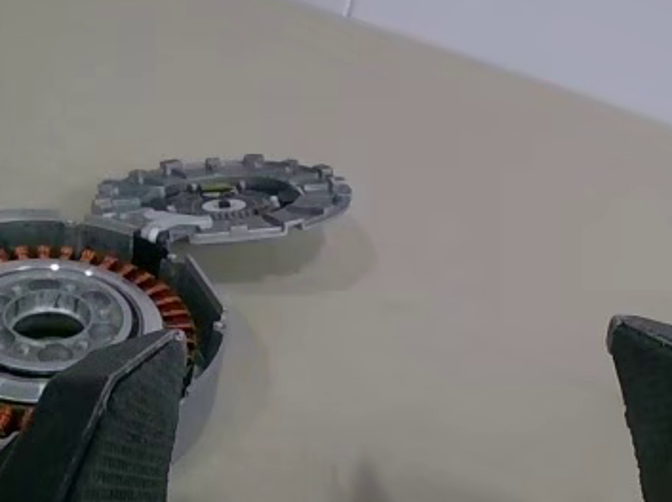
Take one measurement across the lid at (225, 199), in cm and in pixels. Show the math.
True size ~ 8.7 cm
Edge pixels: (92, 209), (348, 190)
Apparent size = sqrt((348 - 92)**2 + (209 - 190)**2) = 257 px
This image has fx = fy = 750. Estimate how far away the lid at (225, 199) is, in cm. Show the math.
Distance = focal length * true size / apparent size = 750 * 8.7 / 257 = 25.4 cm
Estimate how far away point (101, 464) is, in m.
0.07
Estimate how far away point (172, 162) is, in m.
0.26
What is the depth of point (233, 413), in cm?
19.8
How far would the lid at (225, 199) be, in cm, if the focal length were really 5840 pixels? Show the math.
Distance = focal length * true size / apparent size = 5840 * 8.7 / 257 = 197.7 cm
